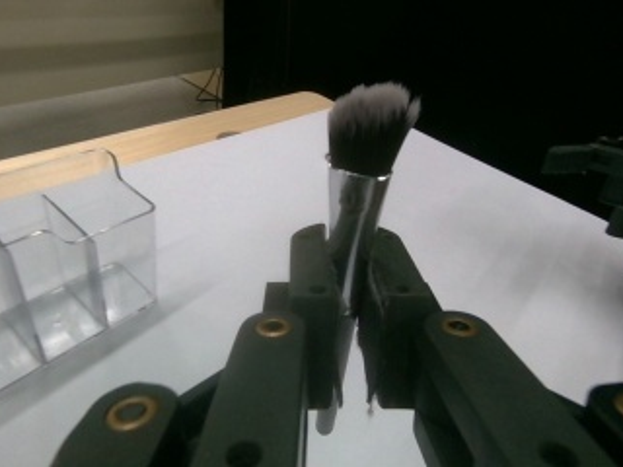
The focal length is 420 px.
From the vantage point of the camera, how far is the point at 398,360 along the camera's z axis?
0.258 ft

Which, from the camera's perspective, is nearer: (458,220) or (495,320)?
(495,320)

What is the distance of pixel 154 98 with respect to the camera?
1.93 metres

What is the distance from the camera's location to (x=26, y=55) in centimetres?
128.0

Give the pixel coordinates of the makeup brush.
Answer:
[363, 183]

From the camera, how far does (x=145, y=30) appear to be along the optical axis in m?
1.54

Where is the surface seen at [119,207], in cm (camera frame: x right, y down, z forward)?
(-12.8, -1.8, 27.9)

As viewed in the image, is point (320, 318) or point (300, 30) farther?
point (300, 30)

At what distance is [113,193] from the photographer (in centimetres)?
28.0

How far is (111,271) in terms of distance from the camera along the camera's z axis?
258 millimetres

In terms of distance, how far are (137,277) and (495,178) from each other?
0.49 meters

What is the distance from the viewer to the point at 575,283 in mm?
432

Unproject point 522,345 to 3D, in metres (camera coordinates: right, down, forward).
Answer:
(0.175, 0.093, 0.352)

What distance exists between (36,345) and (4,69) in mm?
1395

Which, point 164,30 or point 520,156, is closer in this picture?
point 520,156

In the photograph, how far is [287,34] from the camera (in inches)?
58.01

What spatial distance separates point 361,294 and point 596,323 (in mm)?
398

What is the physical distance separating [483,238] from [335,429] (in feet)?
0.94
